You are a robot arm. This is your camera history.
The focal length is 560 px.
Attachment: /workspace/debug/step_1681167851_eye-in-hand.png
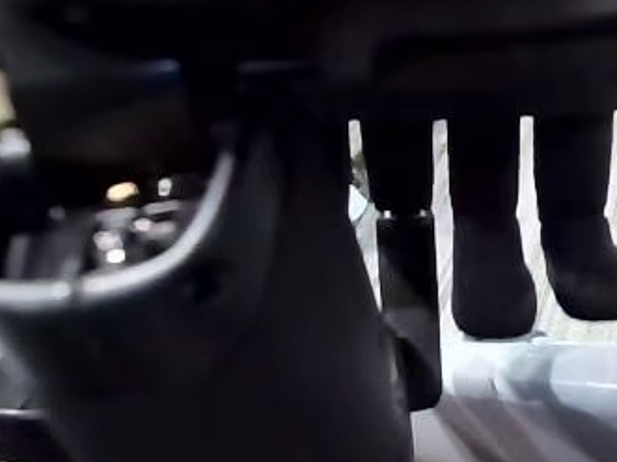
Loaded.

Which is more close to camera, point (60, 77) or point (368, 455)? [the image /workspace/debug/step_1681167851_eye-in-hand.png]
Point (60, 77)
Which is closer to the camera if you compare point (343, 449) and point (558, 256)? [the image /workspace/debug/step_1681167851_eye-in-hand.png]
Point (343, 449)
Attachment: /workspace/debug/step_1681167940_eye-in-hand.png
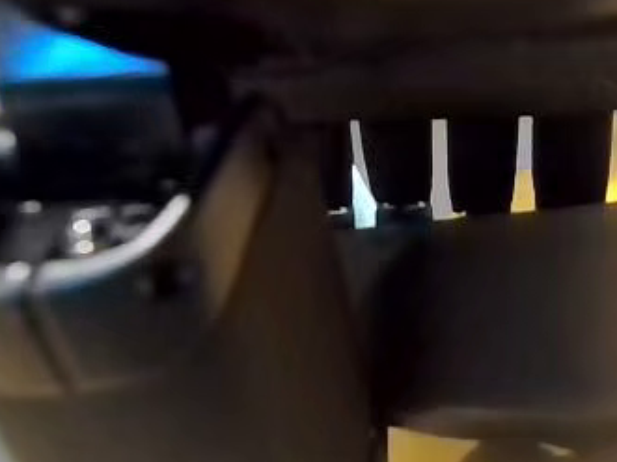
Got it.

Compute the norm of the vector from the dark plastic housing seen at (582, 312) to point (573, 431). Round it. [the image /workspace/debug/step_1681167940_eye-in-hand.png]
1 inch
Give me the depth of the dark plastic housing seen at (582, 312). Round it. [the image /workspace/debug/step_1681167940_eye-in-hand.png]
4 inches
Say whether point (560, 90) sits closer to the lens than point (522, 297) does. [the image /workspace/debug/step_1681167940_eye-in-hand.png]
Yes
